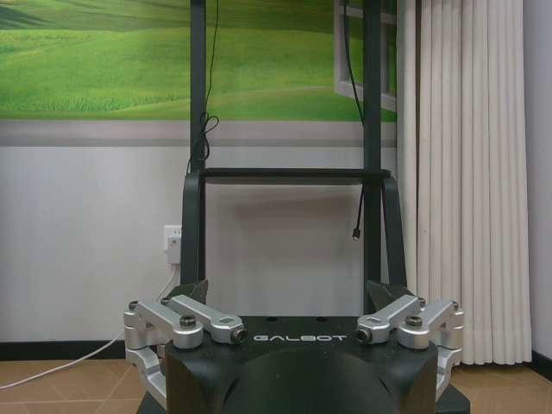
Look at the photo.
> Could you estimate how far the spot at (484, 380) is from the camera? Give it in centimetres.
96.8 centimetres
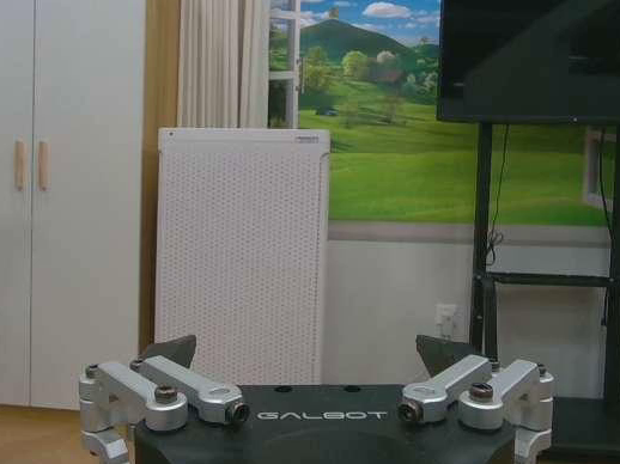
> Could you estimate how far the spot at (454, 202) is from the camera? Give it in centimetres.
199.7 centimetres
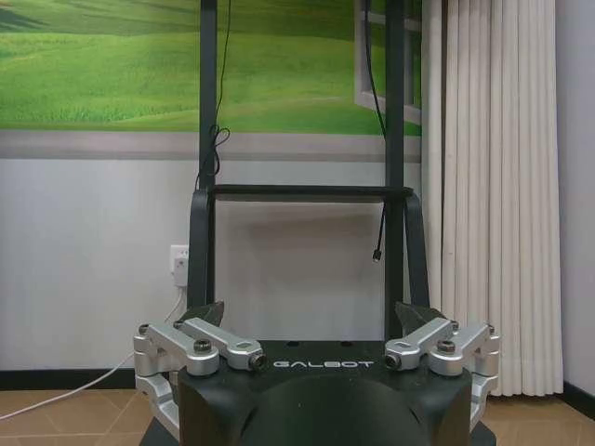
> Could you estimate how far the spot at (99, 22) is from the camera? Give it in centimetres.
107.8 centimetres
